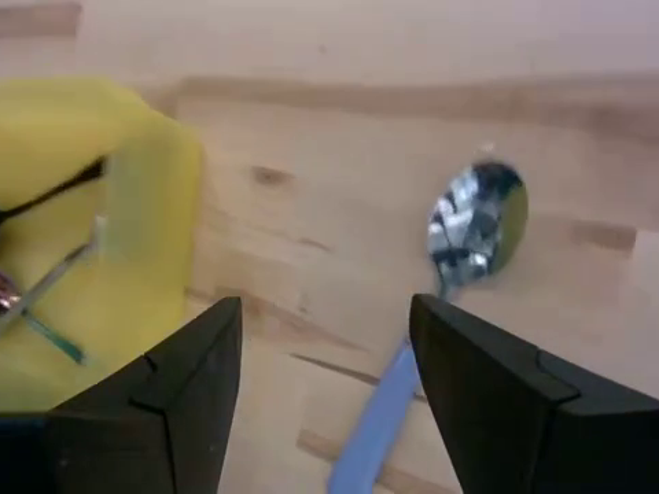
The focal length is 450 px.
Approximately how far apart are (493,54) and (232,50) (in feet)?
0.429

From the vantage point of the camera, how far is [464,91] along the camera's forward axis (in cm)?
19.6

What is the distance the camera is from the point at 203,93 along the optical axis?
9.59 inches

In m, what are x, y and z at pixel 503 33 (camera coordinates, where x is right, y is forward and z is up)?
(0.072, 0.191, 0.088)

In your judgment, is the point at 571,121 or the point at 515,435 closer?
the point at 515,435

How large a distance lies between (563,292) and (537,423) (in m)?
0.132

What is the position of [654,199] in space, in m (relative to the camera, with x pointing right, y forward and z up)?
(0.119, 0.173, 0.017)

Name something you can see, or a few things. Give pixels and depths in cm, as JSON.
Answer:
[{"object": "blue-handled spoon", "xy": [461, 261], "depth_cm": 19.7}]

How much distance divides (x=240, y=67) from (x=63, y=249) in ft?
0.548

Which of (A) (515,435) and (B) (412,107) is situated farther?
(B) (412,107)

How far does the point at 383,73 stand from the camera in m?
0.208

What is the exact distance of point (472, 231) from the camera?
195 millimetres

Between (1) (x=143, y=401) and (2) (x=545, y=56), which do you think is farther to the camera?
(2) (x=545, y=56)

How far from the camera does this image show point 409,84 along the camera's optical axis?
0.670 feet

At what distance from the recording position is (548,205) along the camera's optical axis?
0.609 ft

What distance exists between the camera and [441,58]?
0.199 meters

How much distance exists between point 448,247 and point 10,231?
0.968 feet

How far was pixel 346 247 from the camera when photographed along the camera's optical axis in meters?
0.216
